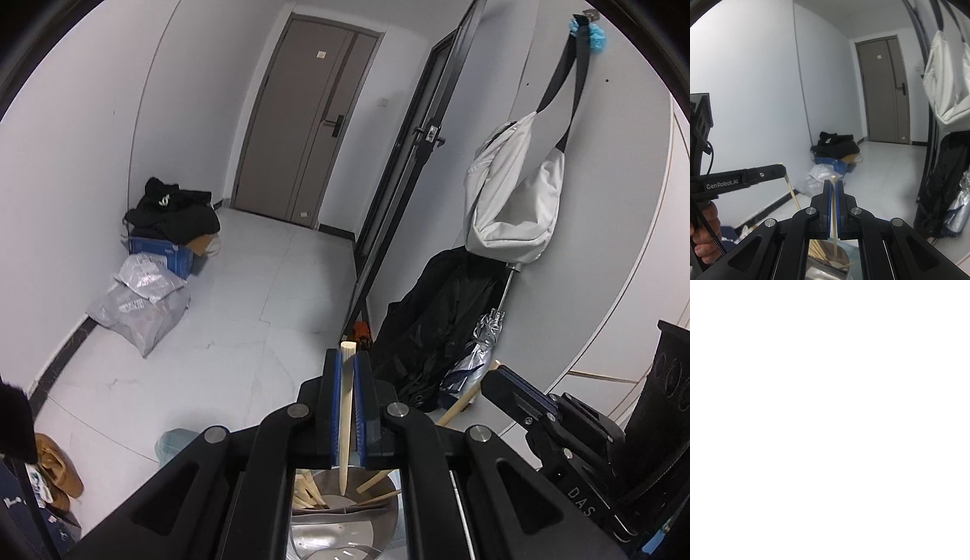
[request] What distance separates the surface at (395, 360) from the camera?
(A) 22 inches
(B) 38 inches
(C) 13 inches
[reply] (A) 22 inches
[request] Which one is more distant from the lens: the blue box seen at (160, 255) or the light blue mat seen at (177, 444)?
(A) the blue box
(B) the light blue mat
[reply] (A) the blue box
[request] Work out how far the blue box seen at (160, 255) is from the surface at (395, 360).
(A) 43 inches
(B) 21 inches
(C) 192 inches
(D) 91 inches
[reply] (A) 43 inches
